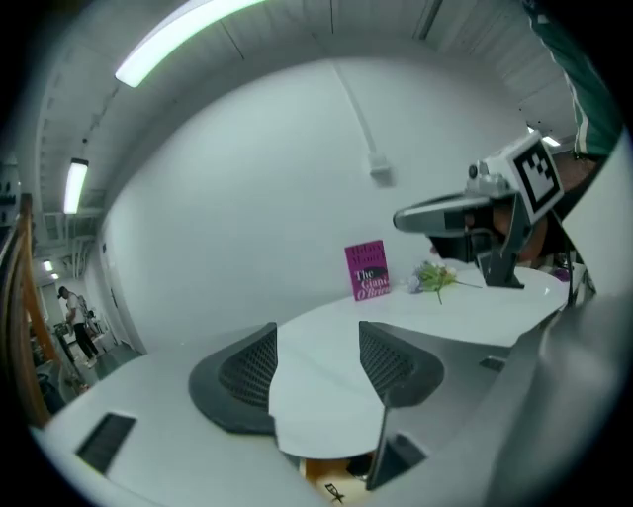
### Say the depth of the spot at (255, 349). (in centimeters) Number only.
6.7

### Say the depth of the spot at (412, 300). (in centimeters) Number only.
49.9

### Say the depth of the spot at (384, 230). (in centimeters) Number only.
65.3

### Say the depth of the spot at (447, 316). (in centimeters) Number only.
34.6

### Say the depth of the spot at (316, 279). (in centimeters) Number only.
71.6

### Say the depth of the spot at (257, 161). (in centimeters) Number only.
66.3

